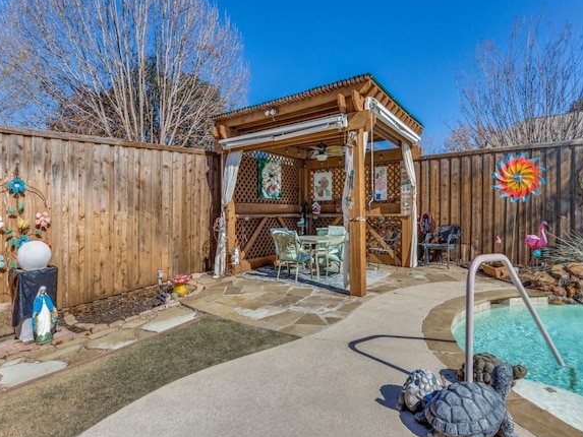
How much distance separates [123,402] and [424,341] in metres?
2.40

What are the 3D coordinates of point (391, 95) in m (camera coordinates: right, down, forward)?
(1.55, -1.92, 4.78)

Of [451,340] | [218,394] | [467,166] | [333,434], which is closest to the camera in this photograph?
[333,434]

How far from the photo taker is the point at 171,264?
517 cm

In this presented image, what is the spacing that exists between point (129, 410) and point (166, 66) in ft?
26.3

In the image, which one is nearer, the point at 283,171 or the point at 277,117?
the point at 277,117

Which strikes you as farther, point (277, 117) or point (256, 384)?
point (277, 117)

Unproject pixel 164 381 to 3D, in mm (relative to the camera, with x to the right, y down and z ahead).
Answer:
(-919, 1181, 2251)

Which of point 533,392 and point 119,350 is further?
point 119,350

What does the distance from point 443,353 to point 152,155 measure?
4.65m

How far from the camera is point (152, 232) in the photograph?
4.88 meters

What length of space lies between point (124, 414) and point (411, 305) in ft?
10.4

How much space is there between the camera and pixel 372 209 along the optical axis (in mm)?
7046

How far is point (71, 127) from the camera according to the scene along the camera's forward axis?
8.13 metres

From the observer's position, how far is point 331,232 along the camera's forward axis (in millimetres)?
6098

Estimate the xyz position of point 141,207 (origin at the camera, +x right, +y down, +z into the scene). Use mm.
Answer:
(-2273, -164, 4739)

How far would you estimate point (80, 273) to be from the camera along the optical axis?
4.05m

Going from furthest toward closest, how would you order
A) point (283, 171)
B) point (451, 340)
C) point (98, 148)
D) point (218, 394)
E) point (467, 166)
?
point (283, 171) → point (467, 166) → point (98, 148) → point (451, 340) → point (218, 394)

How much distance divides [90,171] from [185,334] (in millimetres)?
2616

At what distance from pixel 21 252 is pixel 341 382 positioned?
3.34 metres

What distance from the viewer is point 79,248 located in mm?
4037

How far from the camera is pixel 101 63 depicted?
7.22 m

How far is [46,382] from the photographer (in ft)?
7.55
